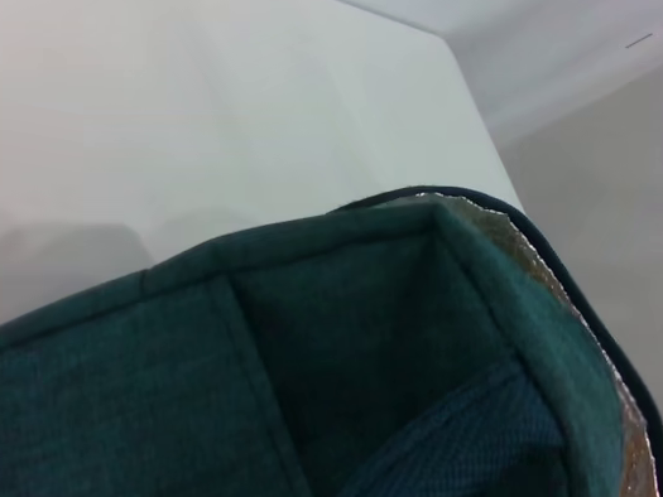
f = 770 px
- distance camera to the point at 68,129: 361 millimeters
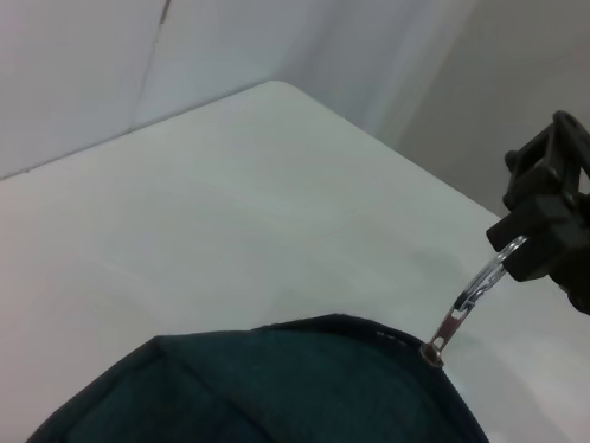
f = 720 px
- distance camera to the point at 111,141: 600 millimeters
